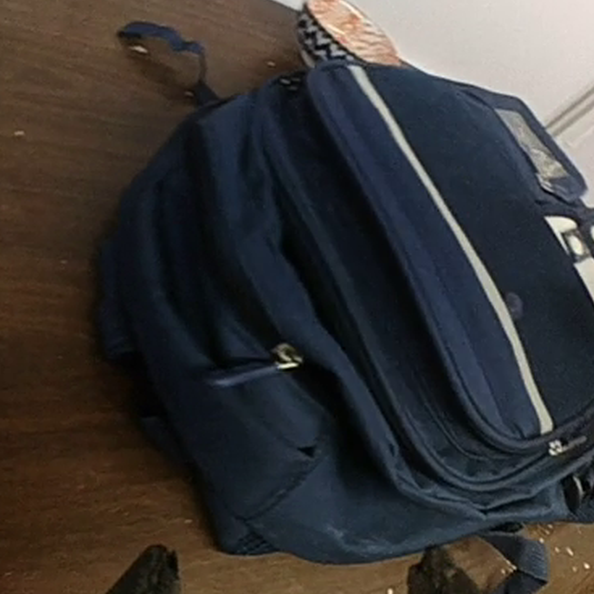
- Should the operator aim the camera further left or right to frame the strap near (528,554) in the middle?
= right
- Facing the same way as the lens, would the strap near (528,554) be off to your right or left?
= right
